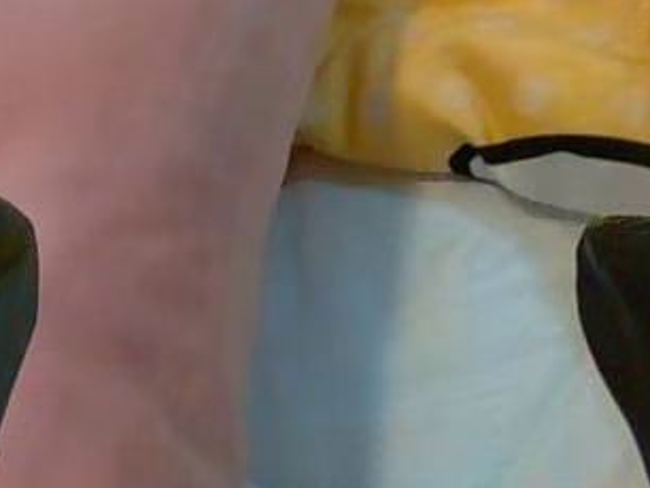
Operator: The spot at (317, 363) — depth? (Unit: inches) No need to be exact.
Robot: 9
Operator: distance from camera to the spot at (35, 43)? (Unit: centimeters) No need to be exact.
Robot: 17
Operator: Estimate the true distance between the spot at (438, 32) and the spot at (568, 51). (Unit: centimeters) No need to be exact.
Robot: 4
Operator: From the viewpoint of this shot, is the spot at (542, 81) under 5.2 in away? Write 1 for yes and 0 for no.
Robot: 0
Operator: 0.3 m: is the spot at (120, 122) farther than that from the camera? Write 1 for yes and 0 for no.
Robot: 0
